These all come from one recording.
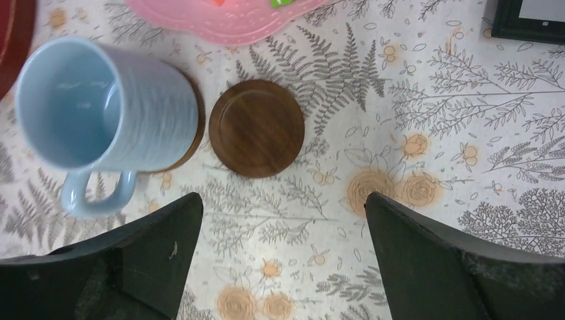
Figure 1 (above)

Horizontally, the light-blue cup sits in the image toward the left.
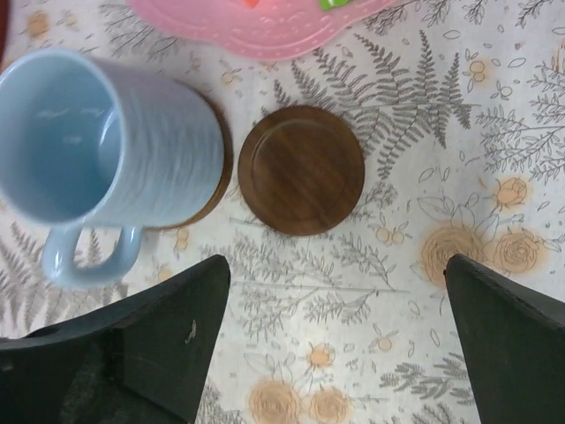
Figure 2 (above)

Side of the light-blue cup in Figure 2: left.
